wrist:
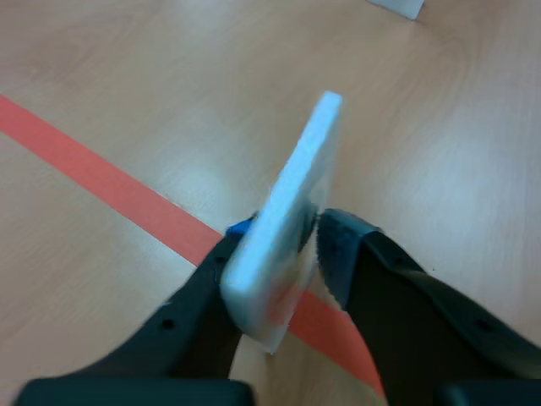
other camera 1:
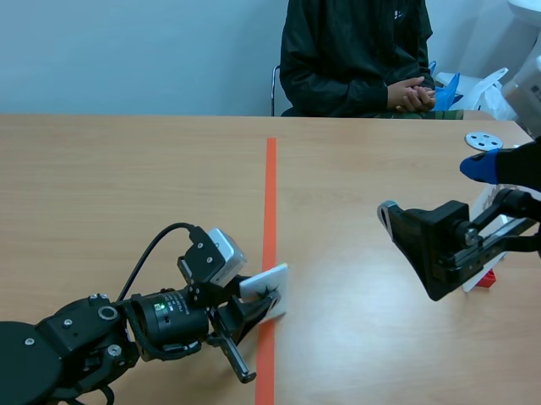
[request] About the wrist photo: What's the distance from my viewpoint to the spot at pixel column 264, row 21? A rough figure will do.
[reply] I'd estimate 26 centimetres.
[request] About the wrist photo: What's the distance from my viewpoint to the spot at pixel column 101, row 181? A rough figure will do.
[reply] It's roughly 17 centimetres from the lens.
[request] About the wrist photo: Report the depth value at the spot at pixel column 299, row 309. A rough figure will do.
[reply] Maybe 14 centimetres.
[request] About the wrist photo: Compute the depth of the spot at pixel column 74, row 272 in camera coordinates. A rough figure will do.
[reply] Roughly 15 centimetres.
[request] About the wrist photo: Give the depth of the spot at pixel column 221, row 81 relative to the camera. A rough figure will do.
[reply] About 22 centimetres from the camera.
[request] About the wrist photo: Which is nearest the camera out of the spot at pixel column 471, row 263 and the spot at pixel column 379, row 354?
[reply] The spot at pixel column 379, row 354, I think.
